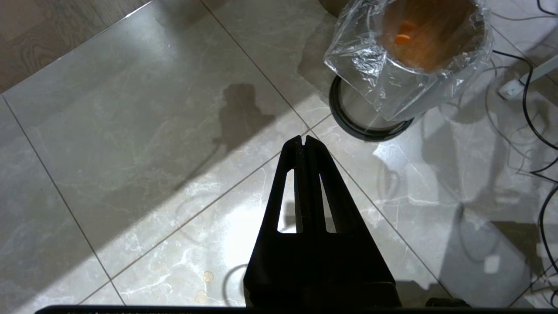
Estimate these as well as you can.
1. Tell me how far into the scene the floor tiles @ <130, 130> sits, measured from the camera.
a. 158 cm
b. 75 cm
b
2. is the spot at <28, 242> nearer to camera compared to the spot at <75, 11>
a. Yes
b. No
a
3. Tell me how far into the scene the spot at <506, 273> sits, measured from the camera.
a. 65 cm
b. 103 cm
a
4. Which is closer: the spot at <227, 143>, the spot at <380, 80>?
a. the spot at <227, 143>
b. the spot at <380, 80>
b
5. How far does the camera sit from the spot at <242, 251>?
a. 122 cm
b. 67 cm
b
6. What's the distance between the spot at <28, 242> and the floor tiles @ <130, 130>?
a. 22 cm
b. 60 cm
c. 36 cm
c
